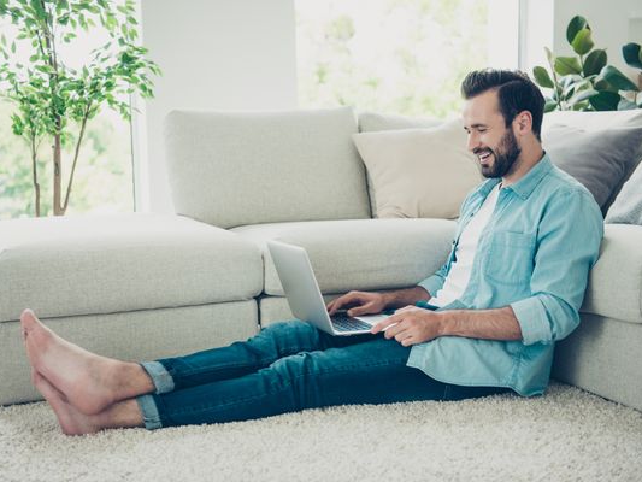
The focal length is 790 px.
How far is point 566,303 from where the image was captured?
192 cm

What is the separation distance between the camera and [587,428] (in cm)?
189

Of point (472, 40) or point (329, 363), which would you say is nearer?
point (329, 363)

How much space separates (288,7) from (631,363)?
3277 millimetres

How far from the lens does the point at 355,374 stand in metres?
1.95

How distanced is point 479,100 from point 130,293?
3.69ft

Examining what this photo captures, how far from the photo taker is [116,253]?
230 cm

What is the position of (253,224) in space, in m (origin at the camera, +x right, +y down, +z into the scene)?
(-0.26, -0.06, 3.10)

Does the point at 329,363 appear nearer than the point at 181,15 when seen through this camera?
Yes

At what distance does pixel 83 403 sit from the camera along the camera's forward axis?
1809mm

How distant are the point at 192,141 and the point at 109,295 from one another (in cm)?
104

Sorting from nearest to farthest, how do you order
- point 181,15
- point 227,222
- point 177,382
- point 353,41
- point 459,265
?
point 177,382
point 459,265
point 227,222
point 181,15
point 353,41

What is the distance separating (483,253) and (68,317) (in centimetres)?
119

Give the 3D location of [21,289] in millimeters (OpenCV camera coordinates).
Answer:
(-828, 135, 2173)

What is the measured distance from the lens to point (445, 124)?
3.30 meters

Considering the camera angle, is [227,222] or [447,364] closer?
[447,364]

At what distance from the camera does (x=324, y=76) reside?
5368 millimetres

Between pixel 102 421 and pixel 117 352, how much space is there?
0.47 metres

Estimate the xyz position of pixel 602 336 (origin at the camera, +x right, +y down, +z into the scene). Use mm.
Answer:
(743, 253, 2088)

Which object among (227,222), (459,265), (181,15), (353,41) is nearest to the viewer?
(459,265)

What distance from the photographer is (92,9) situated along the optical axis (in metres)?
3.72

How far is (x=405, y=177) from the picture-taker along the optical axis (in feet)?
10.1

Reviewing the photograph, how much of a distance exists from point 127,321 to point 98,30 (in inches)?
108
